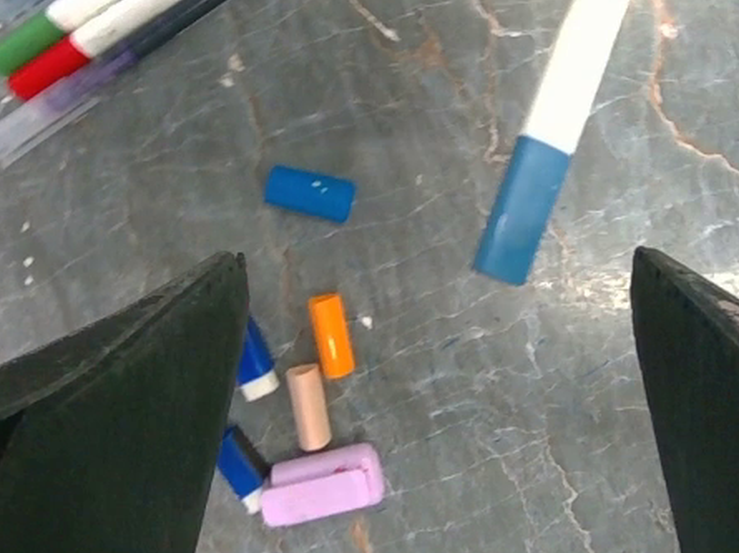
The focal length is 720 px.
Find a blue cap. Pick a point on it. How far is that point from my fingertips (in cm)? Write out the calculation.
Where the fingertips would meet: pixel (436, 268), depth ≈ 14.9 cm
Blue cap: pixel (535, 175), depth ≈ 14.9 cm
Ahead = object depth - fingertip depth = 14.9 - 14.9 = 0.0 cm
Right of the fingertips ≈ 2.0 cm
Down from the fingertips ≈ -1.9 cm
Straight-line distance = √(ahead² + right² + down²) = √(0.0² + 2.0² + (-1.9)²) = 2.8 cm
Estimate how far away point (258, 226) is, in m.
0.275
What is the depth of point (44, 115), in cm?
26.4
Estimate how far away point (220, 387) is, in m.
0.130
